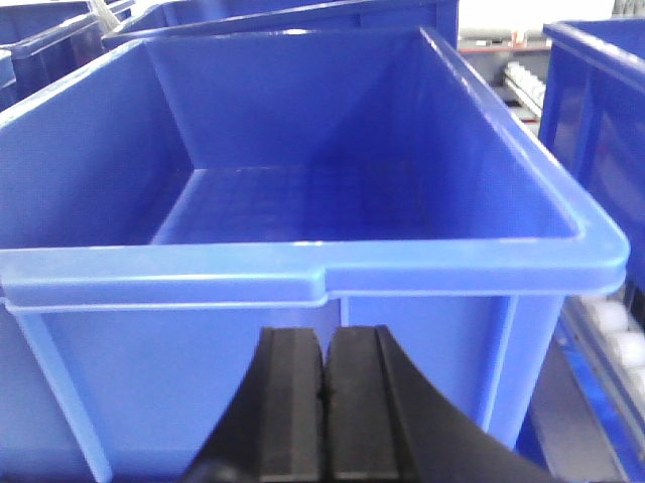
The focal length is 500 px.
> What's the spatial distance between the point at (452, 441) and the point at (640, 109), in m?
0.428
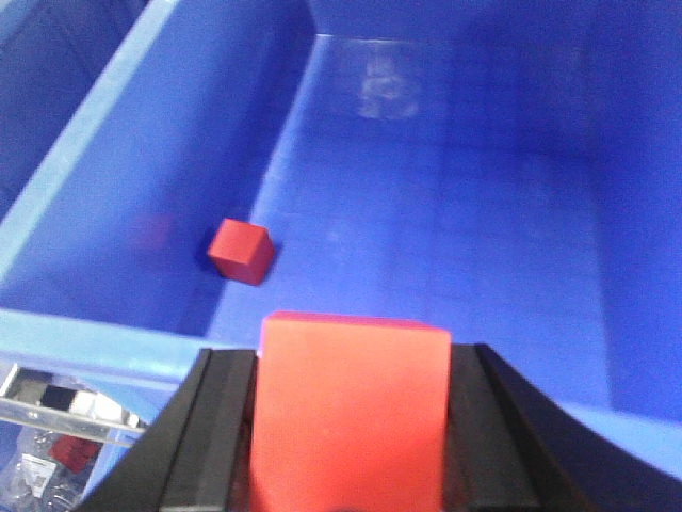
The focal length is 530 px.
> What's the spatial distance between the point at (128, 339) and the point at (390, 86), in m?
0.411
